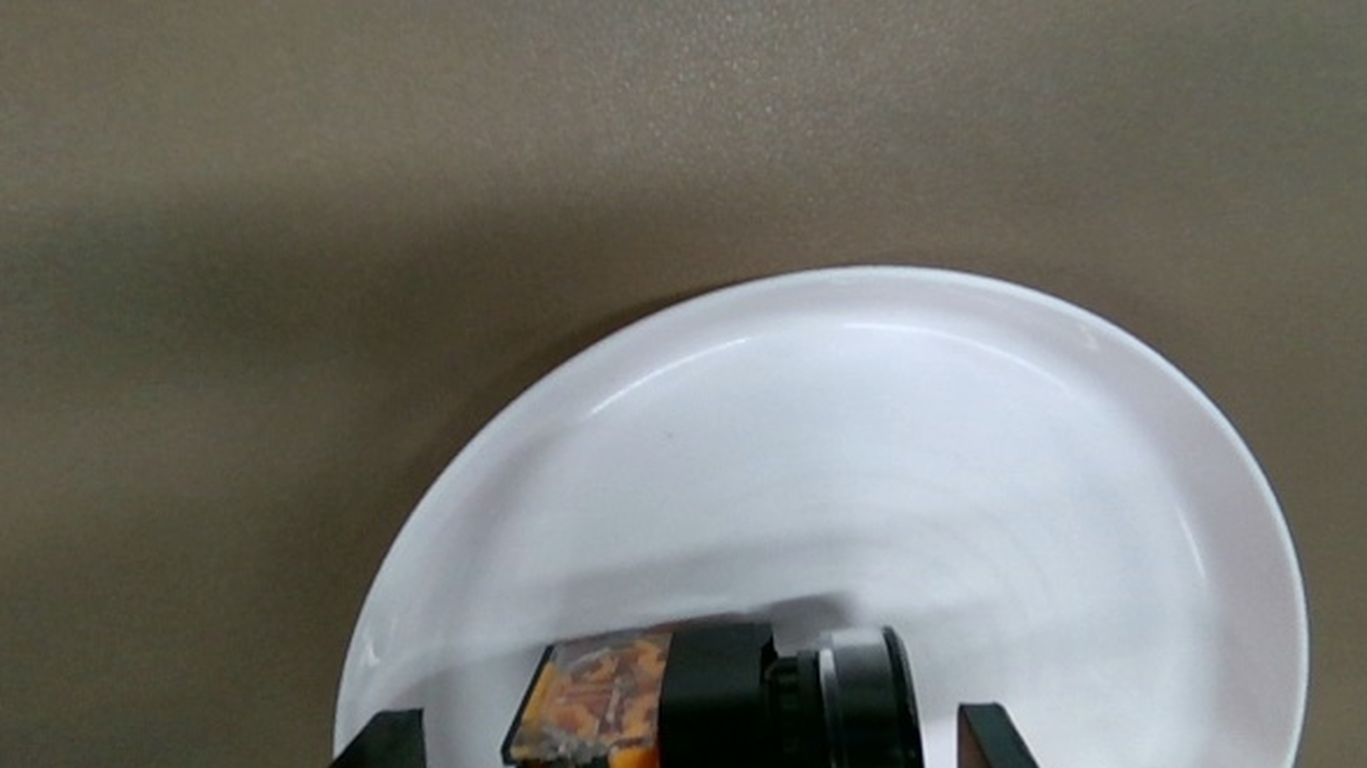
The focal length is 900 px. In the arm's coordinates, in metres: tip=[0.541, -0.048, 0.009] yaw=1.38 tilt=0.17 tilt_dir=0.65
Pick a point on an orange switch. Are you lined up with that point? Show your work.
Orange switch: at (711, 752)
Going straight down, the gripper lands at: (690, 722)
Gap right in the image ≈ 0.001 m
Gap up in the image ≈ 0.008 m (as if seen from straight overhead; perspective puts the point's pixel below the landing spot)
Image right, in the arm's axes = (cos(yaw), sin(yaw)) = (cos(1.38), sin(1.38)) = (0.190, 0.982)
Image up, in the arm's axes = (-sin(yaw), cos(yaw)) = (-0.982, 0.190)
Move = gap right × image right + gap up × image up = 0.001 × (0.190, 0.982) + 0.008 × (-0.982, 0.190) = (-0.008, 0.003) m
New position = tip + move = (0.541, -0.048) + (-0.008, 0.003) = (0.533, -0.045) m
Length of the move = √((-0.008)² + 0.003²) = 0.009 m
Lined up (within 0.02 m)? 0.009 < 0.02, so yes
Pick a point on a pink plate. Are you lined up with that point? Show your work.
Pink plate: at (1095, 459)
Going straight down, the gripper lands at: (690, 722)
Gap right in the image ≈ 0.080 m
Gap up in the image ≈ 0.042 m
Image right, in the arm's axes = (cos(yaw), sin(yaw)) = (cos(1.38), sin(1.38)) = (0.190, 0.982)
Image up, in the arm's axes = (-sin(yaw), cos(yaw)) = (-0.982, 0.190)
Move = gap right × image right + gap up × image up = 0.080 × (0.190, 0.982) + 0.042 × (-0.982, 0.190) = (-0.026, 0.087) m
New position = tip + move = (0.541, -0.048) + (-0.026, 0.087) = (0.515, 0.039) m
Length of the move = √((-0.026)² + 0.087²) = 0.091 m
Lined up (within 0.02 m)? 0.091 ≥ 0.02, so no
